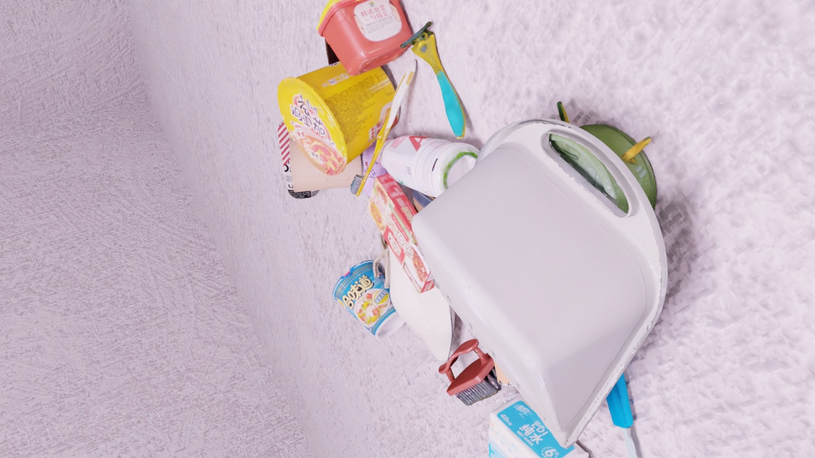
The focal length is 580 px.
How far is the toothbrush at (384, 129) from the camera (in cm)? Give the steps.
Edges: (415, 60), (355, 195)
True size parallel to the image plane ≈ 18.4 cm
Size in pixels = √((415 - 355)² + (195 - 60)²) = 148 px
Distance from the camera = focal length · true size / size in pixels = 580 · 18.4 / 148 = 72.1 cm
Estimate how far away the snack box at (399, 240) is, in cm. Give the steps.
Edges: (375, 178), (433, 287)
True size parallel to the image plane ≈ 16.5 cm
Size in pixels = √((433 - 375)² + (287 - 178)²) = 123 px
Distance from the camera = focal length · true size / size in pixels = 580 · 16.5 / 123 = 77.8 cm
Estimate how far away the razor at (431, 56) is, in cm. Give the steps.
Edges: (419, 29), (460, 139)
True size parallel to the image plane ≈ 12.8 cm
Size in pixels = √((460 - 419)² + (139 - 29)²) = 117 px
Distance from the camera = focal length · true size / size in pixels = 580 · 12.8 / 117 = 63.5 cm
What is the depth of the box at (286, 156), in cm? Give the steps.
Edges: (278, 126), (313, 196)
True size parallel to the image plane ≈ 14.6 cm
Size in pixels = √((313 - 278)² + (196 - 126)²) = 78 px
Distance from the camera = focal length · true size / size in pixels = 580 · 14.6 / 78 = 108.6 cm
